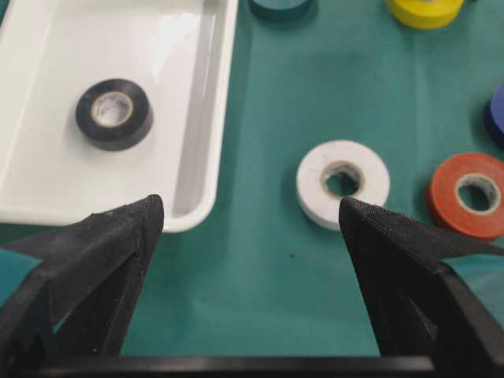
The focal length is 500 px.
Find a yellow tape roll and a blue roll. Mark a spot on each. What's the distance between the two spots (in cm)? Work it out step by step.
Yellow tape roll: pixel (415, 13), depth: about 49.2 cm
Blue roll: pixel (276, 11), depth: about 50.5 cm
Gap across the image: about 13.6 cm
Depth gap = 50.5 - 49.2 = 1.3 cm
Straight-line distance = sqrt(gap across the image^2 + depth gap^2) = sqrt(13.6^2 + 1.3^2) = 13.7 cm
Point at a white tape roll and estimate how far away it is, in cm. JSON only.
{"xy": [333, 157], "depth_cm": 43.2}
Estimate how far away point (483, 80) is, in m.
0.478
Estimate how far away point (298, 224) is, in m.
0.429
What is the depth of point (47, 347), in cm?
9.1
